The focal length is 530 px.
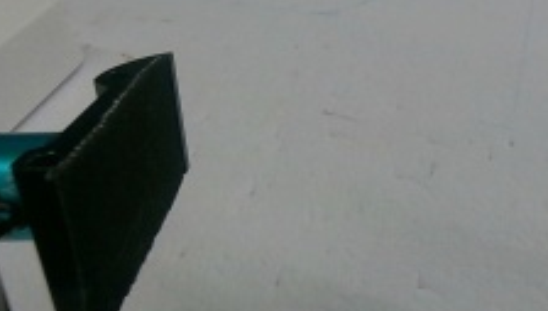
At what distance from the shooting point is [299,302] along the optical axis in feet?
0.466

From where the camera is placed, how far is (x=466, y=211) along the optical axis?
0.510 feet

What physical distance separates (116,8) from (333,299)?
189 mm

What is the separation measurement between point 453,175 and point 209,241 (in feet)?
0.257

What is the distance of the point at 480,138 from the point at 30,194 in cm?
14.7

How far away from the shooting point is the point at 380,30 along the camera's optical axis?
0.230 meters

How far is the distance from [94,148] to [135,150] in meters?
0.012

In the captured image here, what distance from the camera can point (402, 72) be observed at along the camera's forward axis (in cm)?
20.7

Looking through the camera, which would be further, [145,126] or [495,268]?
[495,268]

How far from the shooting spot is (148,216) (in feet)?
0.301

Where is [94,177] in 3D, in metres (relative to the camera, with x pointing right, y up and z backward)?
(-0.024, -0.003, -0.075)

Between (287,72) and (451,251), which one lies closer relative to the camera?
(451,251)

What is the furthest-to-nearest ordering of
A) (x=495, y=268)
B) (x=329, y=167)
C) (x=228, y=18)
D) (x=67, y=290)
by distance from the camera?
(x=228, y=18) → (x=329, y=167) → (x=495, y=268) → (x=67, y=290)

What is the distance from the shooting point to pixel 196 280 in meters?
0.151

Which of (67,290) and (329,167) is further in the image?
(329,167)

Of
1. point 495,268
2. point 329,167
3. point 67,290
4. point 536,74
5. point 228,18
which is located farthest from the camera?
point 228,18

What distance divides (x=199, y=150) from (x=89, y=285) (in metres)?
0.115

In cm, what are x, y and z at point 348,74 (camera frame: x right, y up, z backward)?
(3.0, 3.2, -21.0)

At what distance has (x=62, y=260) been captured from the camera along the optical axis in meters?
0.072

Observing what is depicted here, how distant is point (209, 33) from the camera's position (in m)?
0.242

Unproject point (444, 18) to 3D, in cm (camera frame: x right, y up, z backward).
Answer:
(7.8, 6.3, -23.3)

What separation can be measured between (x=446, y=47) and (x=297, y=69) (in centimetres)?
6.4

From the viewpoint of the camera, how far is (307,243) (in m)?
0.155
